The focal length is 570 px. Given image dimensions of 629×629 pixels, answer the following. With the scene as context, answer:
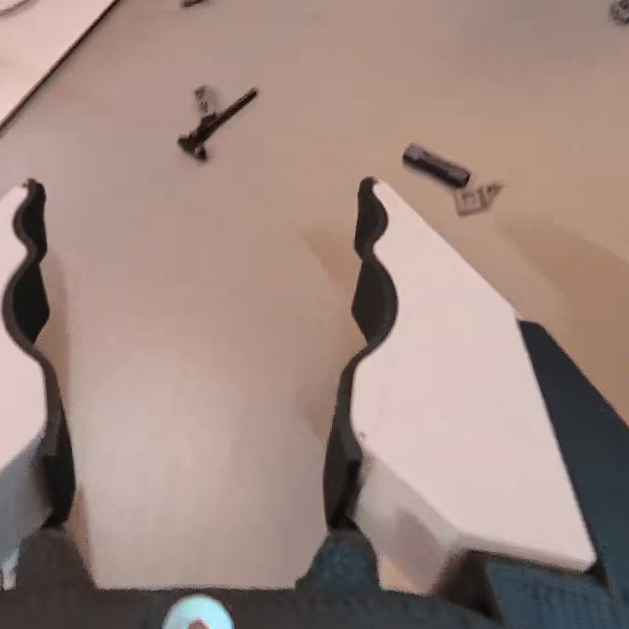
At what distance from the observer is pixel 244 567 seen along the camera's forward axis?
21.6cm

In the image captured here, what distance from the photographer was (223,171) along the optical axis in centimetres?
23.7

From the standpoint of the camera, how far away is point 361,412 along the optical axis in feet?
0.258

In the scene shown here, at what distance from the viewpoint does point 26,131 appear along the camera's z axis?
0.849 ft

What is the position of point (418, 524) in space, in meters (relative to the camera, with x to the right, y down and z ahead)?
(0.010, 0.023, 0.070)

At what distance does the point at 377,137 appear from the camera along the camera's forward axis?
22.8 cm

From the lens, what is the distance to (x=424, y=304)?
98 millimetres

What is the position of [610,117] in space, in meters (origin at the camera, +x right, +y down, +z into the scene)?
(0.100, -0.071, 0.215)

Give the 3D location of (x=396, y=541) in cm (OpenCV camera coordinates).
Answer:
(0.8, 2.6, 7.5)

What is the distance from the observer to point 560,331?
8.23 inches

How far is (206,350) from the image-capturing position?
22.8cm

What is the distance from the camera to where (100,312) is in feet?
0.783
